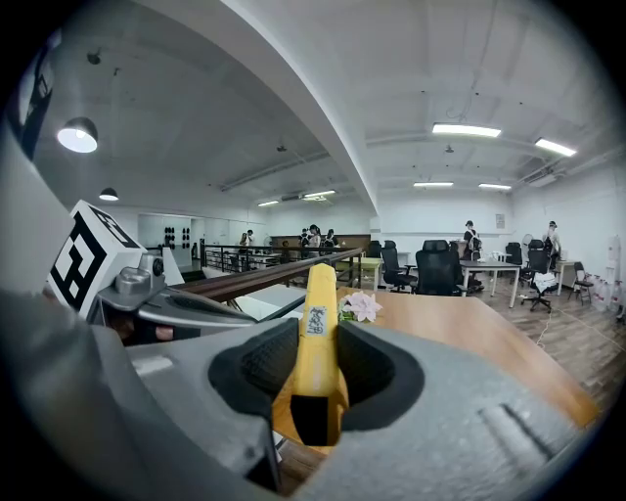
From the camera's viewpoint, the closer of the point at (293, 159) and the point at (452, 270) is the point at (452, 270).
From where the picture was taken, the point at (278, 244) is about 6.1m away.
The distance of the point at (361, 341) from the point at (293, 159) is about 4.6m.
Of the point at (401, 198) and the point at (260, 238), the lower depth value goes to the point at (401, 198).
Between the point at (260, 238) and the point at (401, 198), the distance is 6.0m.
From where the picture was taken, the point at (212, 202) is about 5.2m away.
